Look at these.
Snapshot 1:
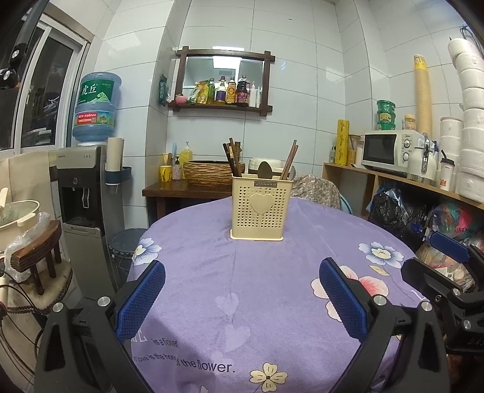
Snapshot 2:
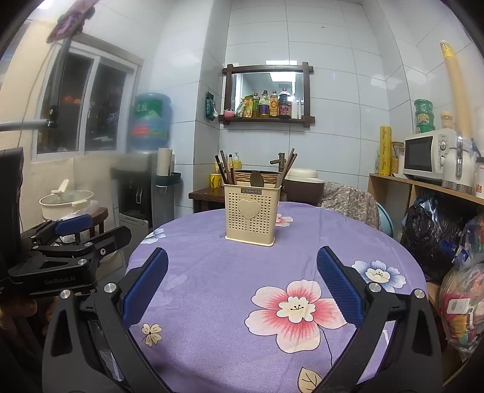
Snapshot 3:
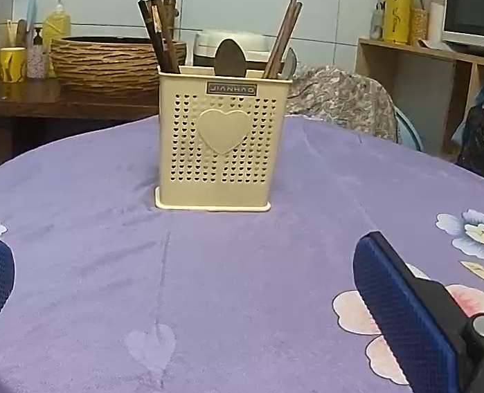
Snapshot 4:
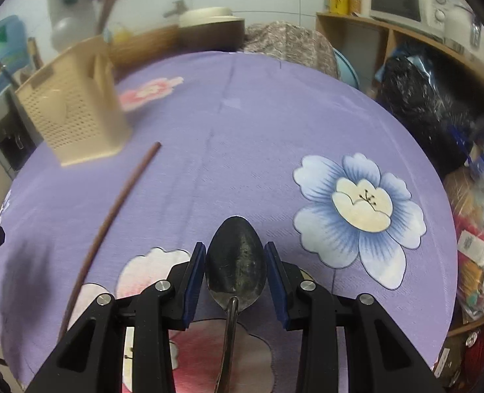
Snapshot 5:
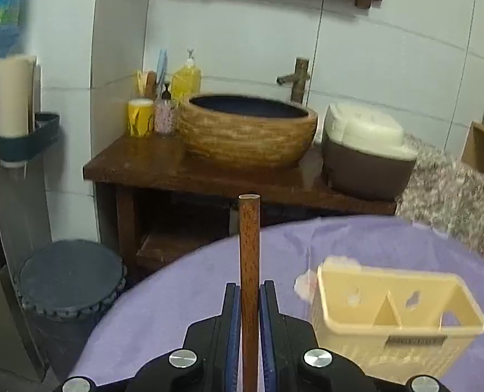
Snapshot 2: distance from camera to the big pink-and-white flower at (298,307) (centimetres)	24.7
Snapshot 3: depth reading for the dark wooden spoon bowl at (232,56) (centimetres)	44.8
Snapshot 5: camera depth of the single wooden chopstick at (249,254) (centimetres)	11.1
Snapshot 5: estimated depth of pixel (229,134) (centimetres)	78.4
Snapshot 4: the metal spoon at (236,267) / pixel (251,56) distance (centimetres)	50.6
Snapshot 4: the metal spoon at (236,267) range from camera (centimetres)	10.1
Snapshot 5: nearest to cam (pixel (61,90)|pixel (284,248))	pixel (284,248)
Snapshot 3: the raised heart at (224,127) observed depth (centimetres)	44.2
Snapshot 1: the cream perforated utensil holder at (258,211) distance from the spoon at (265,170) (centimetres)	10.2
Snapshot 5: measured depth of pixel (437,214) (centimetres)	77.7
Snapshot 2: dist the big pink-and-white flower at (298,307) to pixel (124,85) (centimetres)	161.3
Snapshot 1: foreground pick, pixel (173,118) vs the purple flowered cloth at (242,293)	purple flowered cloth at (242,293)
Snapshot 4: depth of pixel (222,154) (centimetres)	20.1
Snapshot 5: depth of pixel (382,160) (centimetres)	71.8
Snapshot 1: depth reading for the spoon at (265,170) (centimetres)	45.8
